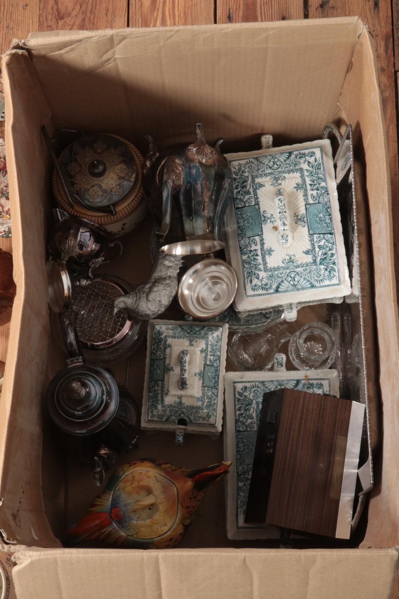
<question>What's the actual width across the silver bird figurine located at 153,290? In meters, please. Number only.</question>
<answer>0.046</answer>
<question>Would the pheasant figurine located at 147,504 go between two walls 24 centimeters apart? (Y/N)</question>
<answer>Y</answer>
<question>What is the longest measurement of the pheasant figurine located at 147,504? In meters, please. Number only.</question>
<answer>0.225</answer>
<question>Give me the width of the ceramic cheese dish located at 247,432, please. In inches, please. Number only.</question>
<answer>6.5</answer>
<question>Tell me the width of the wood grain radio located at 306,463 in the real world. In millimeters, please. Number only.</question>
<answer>174</answer>
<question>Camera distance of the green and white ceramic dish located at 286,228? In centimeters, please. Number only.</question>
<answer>114.9</answer>
